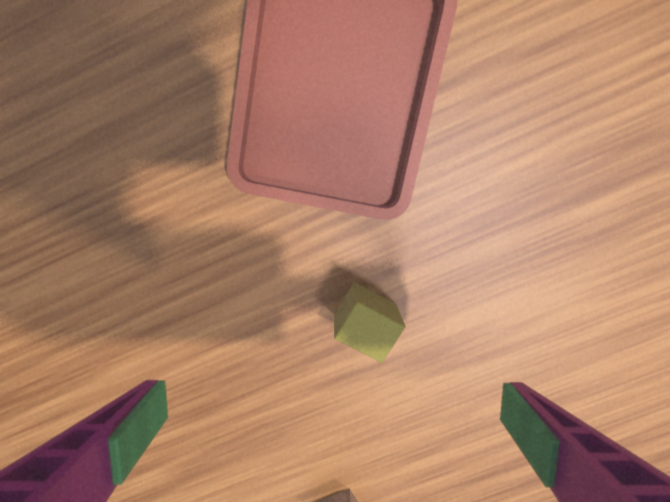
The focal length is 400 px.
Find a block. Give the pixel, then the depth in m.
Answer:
(368, 323), 0.178 m

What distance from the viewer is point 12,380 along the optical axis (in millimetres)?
216

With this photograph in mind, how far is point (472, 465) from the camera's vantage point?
0.23 meters

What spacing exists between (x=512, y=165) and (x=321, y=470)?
0.19 metres

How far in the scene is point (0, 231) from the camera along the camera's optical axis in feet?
0.65

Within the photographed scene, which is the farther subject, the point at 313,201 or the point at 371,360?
the point at 371,360

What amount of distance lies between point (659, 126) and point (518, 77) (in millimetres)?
70

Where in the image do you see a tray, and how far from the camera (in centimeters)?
[337, 100], 18.0 centimeters

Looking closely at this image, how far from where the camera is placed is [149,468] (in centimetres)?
22.9

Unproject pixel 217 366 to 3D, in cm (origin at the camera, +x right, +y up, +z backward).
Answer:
(-6.3, -6.2, -21.4)

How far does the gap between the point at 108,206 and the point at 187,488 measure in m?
0.17

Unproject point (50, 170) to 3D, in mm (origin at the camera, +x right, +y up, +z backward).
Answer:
(-134, 38, -190)

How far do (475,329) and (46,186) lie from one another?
22.3cm

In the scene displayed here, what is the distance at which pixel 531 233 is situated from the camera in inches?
7.76

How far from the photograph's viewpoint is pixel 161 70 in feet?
0.59

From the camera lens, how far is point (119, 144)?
187mm

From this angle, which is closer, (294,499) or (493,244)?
(493,244)

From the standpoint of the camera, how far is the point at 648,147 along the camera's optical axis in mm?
187

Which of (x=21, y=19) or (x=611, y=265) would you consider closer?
(x=21, y=19)
